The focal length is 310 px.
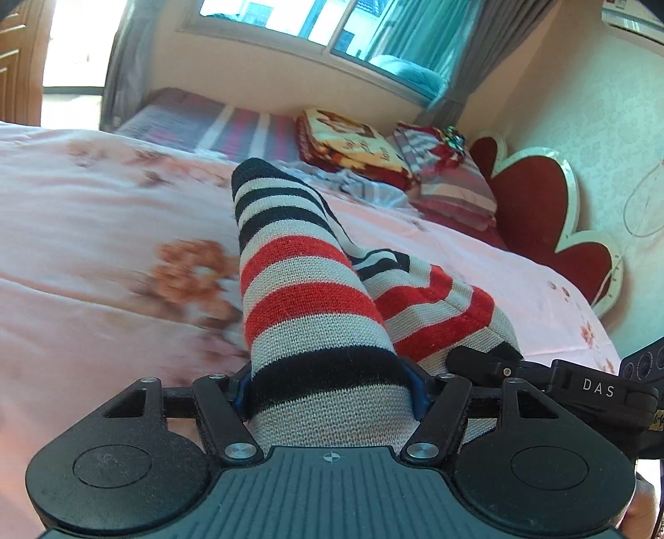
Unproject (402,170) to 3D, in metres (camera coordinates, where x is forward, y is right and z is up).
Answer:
(1.258, 0.300, 0.517)

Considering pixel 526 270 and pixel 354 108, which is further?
pixel 354 108

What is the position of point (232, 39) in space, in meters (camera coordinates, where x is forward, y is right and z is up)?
(1.134, -0.519, 1.277)

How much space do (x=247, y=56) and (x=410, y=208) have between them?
1.182 meters

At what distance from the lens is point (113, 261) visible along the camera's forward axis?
21.8 cm

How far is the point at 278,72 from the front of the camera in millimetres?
1326

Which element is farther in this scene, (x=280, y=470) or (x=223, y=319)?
(x=223, y=319)

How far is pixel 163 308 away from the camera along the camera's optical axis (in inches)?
8.94

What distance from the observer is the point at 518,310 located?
467 millimetres

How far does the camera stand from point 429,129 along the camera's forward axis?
1.465 metres

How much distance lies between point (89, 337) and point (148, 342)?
5.0cm

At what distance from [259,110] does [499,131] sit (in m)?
1.511

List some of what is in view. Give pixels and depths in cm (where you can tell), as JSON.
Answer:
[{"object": "window", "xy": [315, 25]}, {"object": "folded cartoon-print blanket", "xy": [353, 145], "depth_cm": 121.0}, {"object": "striped knit sweater", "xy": [307, 299]}, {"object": "red heart-shaped headboard", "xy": [535, 211], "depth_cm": 130.5}]

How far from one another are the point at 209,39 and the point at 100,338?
5.463 feet

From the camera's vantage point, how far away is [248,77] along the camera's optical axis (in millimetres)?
1303

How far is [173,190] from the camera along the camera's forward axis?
30.3 cm

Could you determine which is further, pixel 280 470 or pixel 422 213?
pixel 422 213

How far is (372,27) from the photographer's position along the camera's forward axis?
6.104 feet
